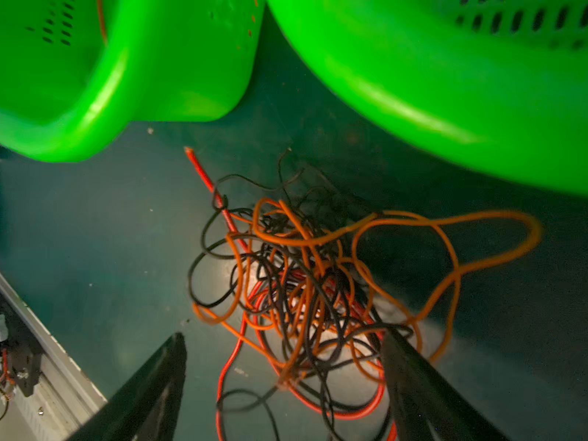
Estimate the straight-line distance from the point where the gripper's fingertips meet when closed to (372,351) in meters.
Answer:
0.07

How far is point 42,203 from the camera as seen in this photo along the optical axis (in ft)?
0.94

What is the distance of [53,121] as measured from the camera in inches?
3.21

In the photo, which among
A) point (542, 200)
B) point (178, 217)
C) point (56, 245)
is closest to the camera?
point (542, 200)

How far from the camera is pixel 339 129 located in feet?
0.45

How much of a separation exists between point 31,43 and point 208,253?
23.3 cm

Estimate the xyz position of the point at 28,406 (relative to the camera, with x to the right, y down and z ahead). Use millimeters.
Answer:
(-370, 241, 330)

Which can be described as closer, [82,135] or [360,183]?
[82,135]

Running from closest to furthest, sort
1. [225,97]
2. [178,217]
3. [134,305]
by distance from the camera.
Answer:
1. [225,97]
2. [178,217]
3. [134,305]

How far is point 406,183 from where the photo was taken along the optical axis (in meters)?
0.13

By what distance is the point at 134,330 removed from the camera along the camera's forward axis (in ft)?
0.74

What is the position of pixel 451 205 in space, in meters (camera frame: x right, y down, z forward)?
(0.073, -0.007, 0.122)

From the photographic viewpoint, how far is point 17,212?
0.32 metres

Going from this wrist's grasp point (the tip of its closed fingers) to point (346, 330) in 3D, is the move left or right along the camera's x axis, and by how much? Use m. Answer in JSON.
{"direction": "right", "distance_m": 0.033}

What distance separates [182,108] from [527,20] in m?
0.15

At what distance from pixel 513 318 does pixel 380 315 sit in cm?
5.4

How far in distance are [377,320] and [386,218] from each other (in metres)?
0.05

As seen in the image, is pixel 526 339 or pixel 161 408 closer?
pixel 161 408

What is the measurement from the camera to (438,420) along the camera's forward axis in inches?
2.69

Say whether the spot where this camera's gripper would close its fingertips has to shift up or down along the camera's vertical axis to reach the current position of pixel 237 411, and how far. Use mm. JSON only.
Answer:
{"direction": "down", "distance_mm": 81}

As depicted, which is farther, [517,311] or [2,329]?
[2,329]

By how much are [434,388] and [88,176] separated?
316 mm

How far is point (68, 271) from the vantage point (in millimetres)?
270

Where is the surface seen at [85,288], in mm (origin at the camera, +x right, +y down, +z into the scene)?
(-228, 69, 257)

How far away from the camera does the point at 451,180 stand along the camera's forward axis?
0.12m

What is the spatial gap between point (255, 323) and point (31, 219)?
1.159ft

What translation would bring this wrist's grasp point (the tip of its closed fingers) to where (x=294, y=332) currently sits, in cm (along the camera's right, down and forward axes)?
(0.6, 0.5, 2.8)
